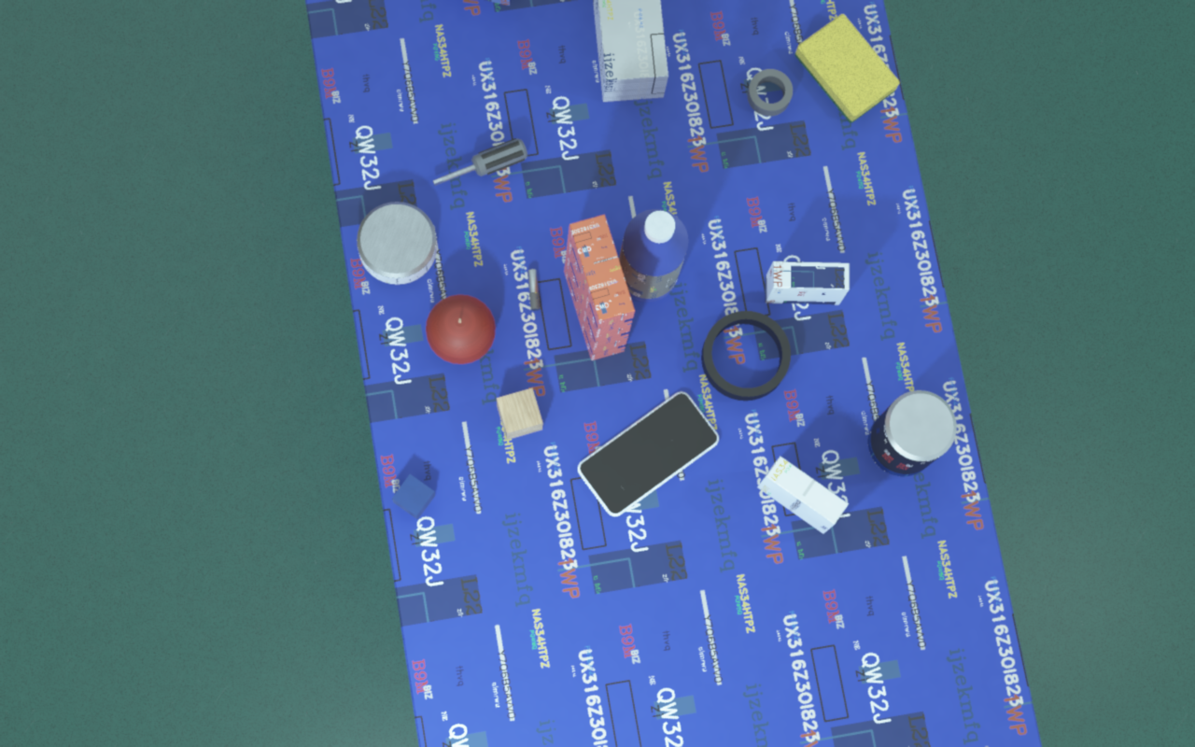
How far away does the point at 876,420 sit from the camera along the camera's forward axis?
7.153 feet

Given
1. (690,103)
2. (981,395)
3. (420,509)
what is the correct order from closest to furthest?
1. (420,509)
2. (690,103)
3. (981,395)

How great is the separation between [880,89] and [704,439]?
0.44 metres

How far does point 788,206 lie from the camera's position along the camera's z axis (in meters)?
2.25

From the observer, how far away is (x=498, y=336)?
2205 mm

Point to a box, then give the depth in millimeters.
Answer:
[807, 283], 2161 millimeters

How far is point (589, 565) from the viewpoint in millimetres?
2159

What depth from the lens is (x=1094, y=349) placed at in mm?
3166

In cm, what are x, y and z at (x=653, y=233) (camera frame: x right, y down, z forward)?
(5.7, -14.0, 204.3)

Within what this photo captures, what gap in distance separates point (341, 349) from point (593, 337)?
1063mm

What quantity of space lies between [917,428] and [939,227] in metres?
1.16

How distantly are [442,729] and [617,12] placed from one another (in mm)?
789

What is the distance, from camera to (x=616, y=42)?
2.21 meters

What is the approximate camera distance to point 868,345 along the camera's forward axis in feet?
7.29

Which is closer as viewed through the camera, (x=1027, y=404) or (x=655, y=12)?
(x=655, y=12)

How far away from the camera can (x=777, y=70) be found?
2.26 meters

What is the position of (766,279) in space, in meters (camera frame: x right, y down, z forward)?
(0.184, -0.102, 2.224)

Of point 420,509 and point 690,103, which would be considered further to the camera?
point 690,103
